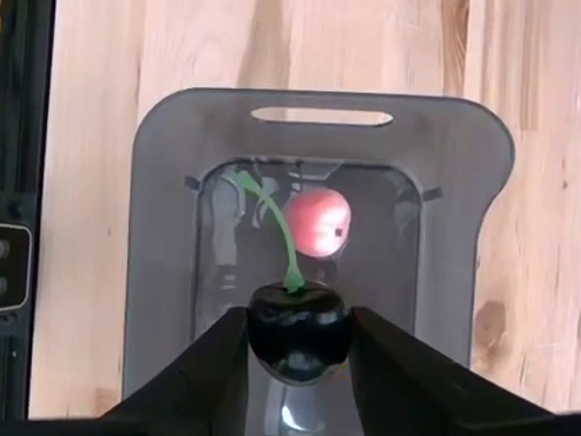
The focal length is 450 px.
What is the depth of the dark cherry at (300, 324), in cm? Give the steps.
True span ≈ 2.2 cm
Endpoints: (300, 288), (300, 384)
Span in pixels = 384 - 288 = 96 px
Distance from the camera = focal length · true span / span in pixels = 450 · 2.2 / 96 = 10.3 cm
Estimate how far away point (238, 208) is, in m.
0.243
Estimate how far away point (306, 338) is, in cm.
9.8
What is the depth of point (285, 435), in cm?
23.9
